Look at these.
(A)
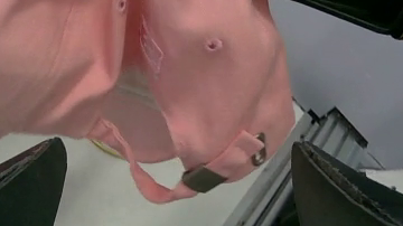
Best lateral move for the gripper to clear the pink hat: right.
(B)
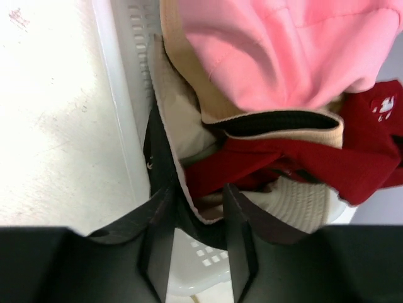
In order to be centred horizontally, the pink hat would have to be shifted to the left.
